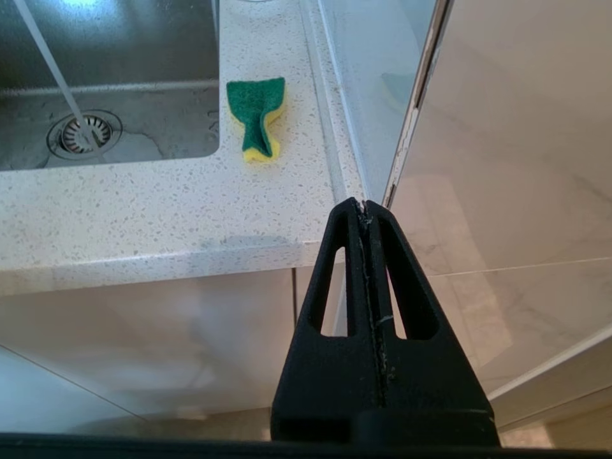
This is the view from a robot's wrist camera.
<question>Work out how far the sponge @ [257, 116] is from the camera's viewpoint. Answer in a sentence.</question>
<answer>The depth is 381 millimetres.</answer>
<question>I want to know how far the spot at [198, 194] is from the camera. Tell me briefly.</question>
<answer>355 millimetres or so.</answer>
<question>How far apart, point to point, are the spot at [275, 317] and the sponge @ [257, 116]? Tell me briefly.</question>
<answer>Best guess: 205 millimetres.</answer>
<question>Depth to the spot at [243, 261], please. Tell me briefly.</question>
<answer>Maybe 334 millimetres.</answer>
